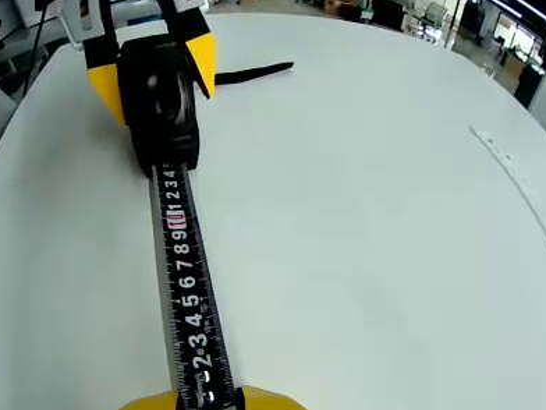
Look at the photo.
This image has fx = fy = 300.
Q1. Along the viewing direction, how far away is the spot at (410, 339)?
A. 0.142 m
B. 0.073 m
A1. A. 0.142 m

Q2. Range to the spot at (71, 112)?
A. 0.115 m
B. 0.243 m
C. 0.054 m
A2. B. 0.243 m

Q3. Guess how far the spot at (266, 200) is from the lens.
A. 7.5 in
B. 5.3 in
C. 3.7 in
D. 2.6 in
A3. A. 7.5 in

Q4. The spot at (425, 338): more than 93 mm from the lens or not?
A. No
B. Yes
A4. B. Yes

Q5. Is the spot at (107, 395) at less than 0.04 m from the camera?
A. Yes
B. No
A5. B. No

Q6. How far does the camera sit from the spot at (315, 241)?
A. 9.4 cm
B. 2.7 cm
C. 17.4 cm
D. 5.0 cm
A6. C. 17.4 cm

